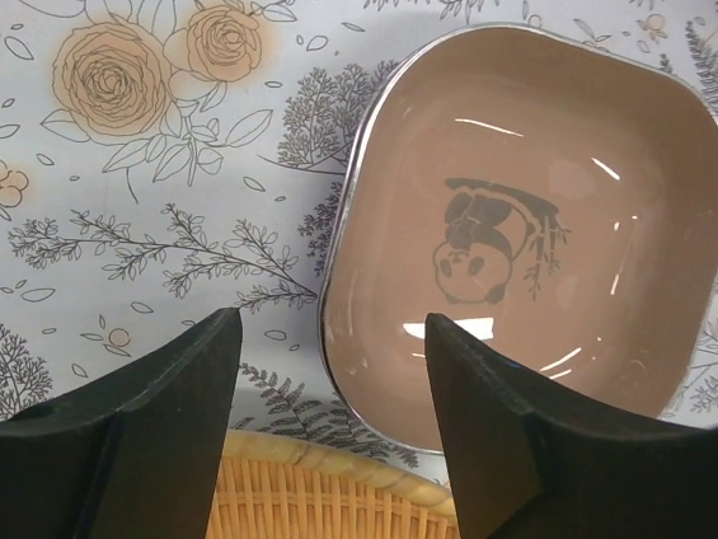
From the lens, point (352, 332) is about 8 inches away.
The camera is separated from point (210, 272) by 7 inches.
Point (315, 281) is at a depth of 8 inches.
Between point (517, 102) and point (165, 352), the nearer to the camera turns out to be point (165, 352).
